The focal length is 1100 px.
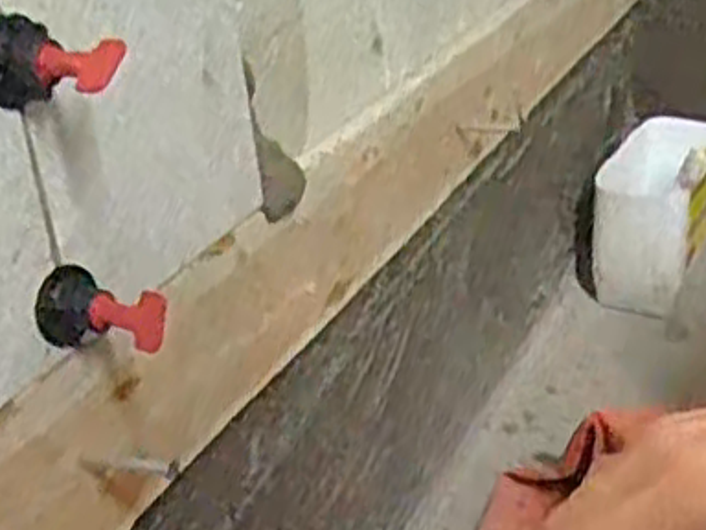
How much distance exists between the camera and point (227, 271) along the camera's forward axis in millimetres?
546

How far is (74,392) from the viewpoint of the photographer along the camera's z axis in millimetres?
450

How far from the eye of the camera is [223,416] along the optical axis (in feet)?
1.891

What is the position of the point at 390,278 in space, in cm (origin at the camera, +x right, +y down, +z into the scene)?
(2.8, 1.0, 81.7)

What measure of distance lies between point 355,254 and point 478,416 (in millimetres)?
392

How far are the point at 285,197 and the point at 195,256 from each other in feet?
0.239

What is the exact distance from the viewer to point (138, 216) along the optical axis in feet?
1.565

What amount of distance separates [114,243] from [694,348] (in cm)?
99.7

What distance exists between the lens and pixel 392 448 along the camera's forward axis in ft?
2.711

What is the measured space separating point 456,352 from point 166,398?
0.469m

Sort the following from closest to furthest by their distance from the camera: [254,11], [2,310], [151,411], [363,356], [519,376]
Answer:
[2,310] → [151,411] → [254,11] → [363,356] → [519,376]

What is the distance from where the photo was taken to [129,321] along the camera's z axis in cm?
41.8

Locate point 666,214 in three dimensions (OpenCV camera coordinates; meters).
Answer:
(0.349, -0.056, 1.236)

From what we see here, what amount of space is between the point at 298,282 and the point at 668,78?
1.113m

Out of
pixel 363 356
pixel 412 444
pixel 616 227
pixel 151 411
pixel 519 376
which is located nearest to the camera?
pixel 151 411

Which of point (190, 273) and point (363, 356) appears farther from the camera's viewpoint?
point (363, 356)

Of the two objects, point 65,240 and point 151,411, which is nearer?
point 65,240

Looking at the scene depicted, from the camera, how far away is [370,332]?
787 mm

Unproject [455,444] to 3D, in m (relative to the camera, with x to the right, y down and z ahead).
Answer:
(0.089, 0.156, 0.964)

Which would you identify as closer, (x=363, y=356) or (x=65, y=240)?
(x=65, y=240)

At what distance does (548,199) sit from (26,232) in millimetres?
851

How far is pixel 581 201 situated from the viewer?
48.73 inches

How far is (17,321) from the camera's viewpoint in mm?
418
